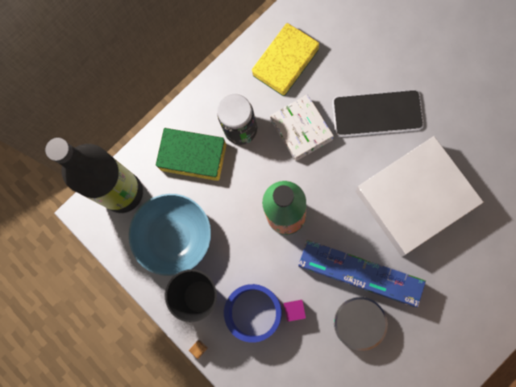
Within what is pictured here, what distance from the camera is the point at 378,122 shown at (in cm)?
108.9

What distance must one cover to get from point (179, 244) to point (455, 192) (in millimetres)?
470

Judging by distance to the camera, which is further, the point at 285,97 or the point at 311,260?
the point at 285,97

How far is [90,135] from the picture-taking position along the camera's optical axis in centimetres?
161.6

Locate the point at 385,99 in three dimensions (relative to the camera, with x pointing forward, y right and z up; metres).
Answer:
(1.096, 0.224, 0.164)

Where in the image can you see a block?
[197, 349]

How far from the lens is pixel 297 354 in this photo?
103.5 cm

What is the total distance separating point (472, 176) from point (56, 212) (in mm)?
725

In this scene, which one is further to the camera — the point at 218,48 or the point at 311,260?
the point at 218,48

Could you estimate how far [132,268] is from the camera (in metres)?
1.080

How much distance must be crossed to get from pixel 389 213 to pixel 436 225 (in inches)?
3.02

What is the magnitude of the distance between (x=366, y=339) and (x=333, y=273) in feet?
0.381

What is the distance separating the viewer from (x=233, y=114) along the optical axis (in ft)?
3.289

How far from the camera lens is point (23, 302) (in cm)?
170.7

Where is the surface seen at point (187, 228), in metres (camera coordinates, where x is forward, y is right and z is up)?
(1.082, -0.122, -0.061)

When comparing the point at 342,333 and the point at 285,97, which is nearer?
the point at 342,333

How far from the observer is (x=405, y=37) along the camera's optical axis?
112.3cm

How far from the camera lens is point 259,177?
1094 mm
